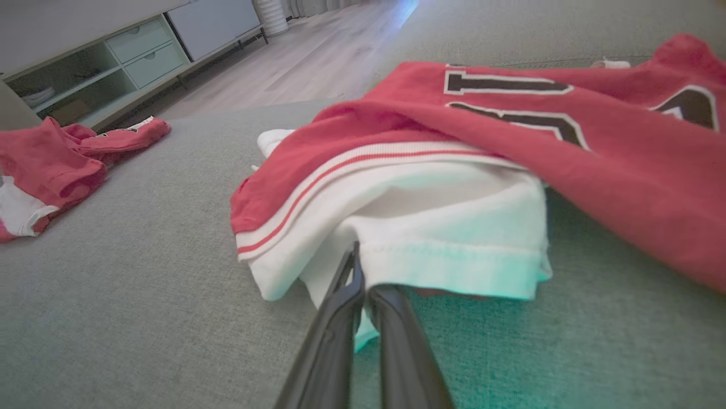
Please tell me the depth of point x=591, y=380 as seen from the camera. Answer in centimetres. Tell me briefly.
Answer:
Around 8.6 cm.
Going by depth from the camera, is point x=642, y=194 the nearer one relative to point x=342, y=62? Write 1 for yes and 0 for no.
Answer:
1
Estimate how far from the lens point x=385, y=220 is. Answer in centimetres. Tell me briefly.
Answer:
Estimated at 10.2 cm.
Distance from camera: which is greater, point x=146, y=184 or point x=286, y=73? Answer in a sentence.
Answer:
It would be point x=286, y=73.
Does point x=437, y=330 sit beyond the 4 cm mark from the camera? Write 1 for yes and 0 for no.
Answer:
1
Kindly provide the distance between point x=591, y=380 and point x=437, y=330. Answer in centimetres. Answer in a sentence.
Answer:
I get 5.0 cm.
